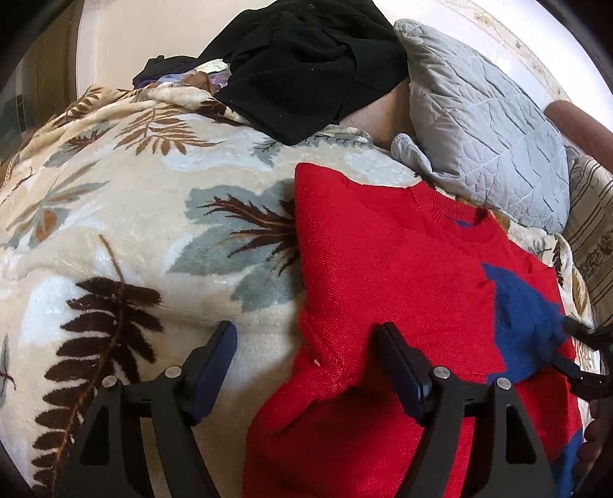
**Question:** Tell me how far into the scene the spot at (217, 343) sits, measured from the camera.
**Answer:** Its depth is about 8.8 cm.

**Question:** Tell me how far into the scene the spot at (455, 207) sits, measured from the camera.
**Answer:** Its depth is about 25.0 cm.

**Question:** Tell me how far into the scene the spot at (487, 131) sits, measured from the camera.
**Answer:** Its depth is about 23.7 cm.

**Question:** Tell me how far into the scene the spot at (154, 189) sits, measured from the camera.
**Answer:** Its depth is about 16.1 cm.

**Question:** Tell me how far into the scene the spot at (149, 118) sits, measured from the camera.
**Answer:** Its depth is about 22.9 cm.

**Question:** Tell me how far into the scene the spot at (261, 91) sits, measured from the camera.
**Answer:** Its depth is about 27.6 cm.

